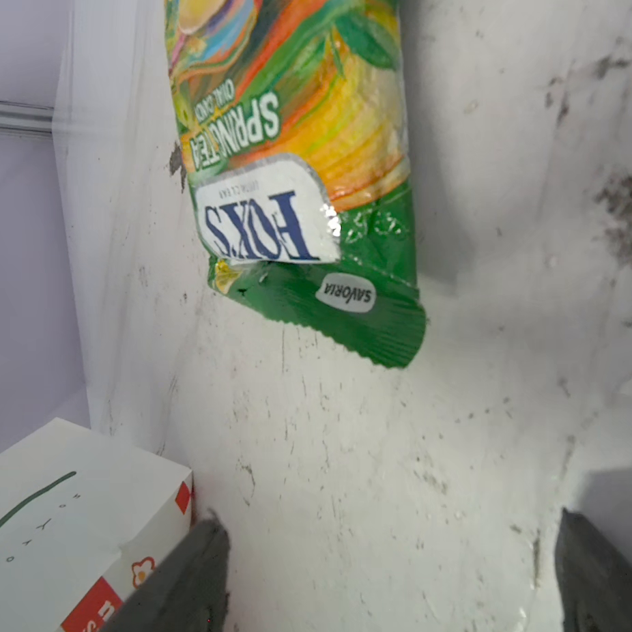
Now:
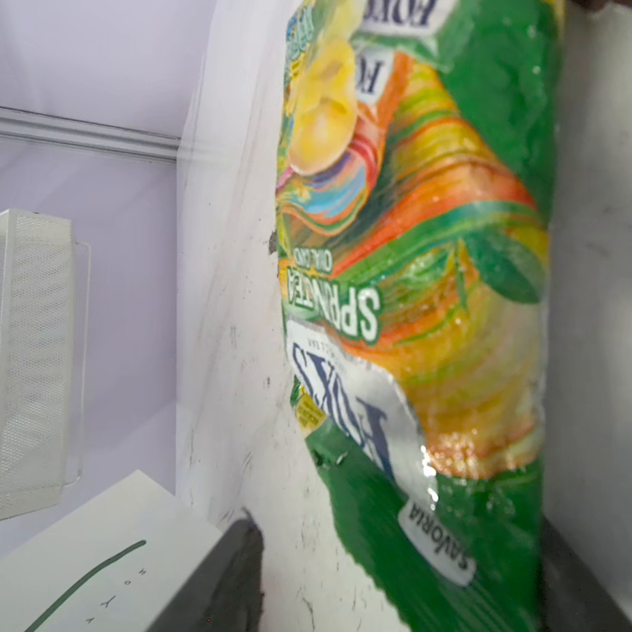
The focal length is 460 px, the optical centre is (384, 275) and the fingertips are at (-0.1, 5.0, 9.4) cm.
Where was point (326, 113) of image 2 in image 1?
out of view
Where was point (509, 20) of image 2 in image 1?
out of view
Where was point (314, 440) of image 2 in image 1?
[236, 285]
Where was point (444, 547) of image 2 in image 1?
[352, 297]
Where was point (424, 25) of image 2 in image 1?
out of view
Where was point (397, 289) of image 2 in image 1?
[290, 83]
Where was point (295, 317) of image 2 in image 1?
[204, 181]
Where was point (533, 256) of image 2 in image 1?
[387, 32]
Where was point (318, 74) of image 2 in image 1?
out of view
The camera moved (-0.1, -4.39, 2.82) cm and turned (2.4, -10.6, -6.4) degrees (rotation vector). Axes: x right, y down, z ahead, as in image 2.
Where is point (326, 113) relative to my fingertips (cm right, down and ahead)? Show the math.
Same point in image 1: out of view, so can't triangulate
Depth ≈ 11.1 cm
Right of the camera ≈ -1.4 cm
Down from the camera ≈ -3.7 cm
From the fingertips = (right, down, depth) - fingertips = (-1.4, -3.7, 11.1) - (-0.1, 5.0, 9.4) = (-1.3, -8.7, 1.7) cm
Is that point where the fingertips would close? no
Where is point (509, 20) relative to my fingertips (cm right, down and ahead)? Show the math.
Same point in image 1: out of view, so can't triangulate
Depth ≈ 7.8 cm
Right of the camera ≈ 2.1 cm
Down from the camera ≈ -4.1 cm
From the fingertips = (right, down, depth) - fingertips = (2.1, -4.1, 7.8) - (-0.1, 5.0, 9.4) = (2.2, -9.1, -1.6) cm
Is that point where the fingertips would close? no
